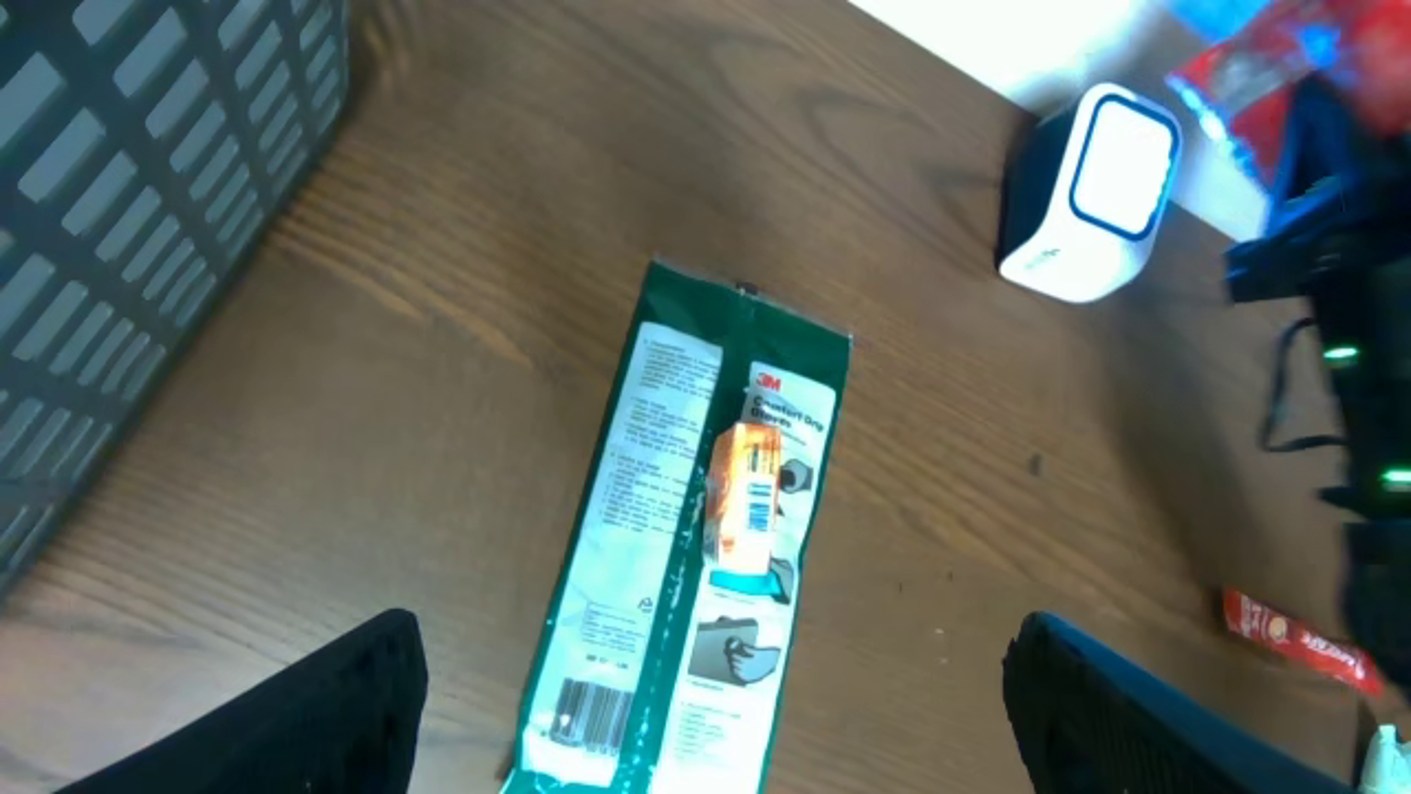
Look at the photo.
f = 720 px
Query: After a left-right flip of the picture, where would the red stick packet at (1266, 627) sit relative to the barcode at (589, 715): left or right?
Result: left
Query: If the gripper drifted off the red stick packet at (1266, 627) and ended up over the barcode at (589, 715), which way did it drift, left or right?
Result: left
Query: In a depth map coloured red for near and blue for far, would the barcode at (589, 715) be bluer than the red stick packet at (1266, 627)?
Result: no
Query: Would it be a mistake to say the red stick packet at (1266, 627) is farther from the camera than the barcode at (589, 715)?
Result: no
